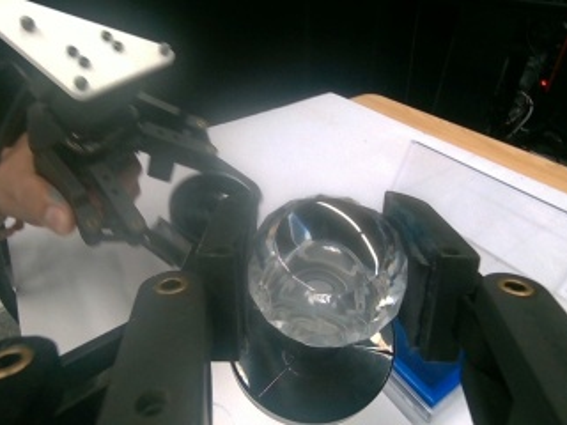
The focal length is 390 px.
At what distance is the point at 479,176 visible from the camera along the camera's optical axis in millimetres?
270

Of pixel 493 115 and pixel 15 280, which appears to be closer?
pixel 15 280

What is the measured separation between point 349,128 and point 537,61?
1.634 metres

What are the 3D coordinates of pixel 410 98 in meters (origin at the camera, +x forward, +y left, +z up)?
(1.526, -0.504, 0.456)

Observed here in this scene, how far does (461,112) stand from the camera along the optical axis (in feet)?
4.906

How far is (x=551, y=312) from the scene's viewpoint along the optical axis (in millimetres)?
60

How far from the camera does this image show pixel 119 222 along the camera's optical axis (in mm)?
214

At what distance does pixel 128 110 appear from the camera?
23.4 centimetres

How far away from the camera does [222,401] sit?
0.233m

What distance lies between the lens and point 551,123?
1796mm

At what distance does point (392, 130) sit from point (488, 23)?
1.075 meters

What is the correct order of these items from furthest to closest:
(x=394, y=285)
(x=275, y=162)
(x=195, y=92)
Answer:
1. (x=195, y=92)
2. (x=275, y=162)
3. (x=394, y=285)

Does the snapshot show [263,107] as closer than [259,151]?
No

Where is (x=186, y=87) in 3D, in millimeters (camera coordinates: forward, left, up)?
(1148, 288, 372)

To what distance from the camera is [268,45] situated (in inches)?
49.79

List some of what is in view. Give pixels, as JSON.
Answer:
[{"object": "clear lid", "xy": [498, 204]}]

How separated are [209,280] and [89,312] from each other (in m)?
0.261

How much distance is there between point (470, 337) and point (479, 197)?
0.229 m
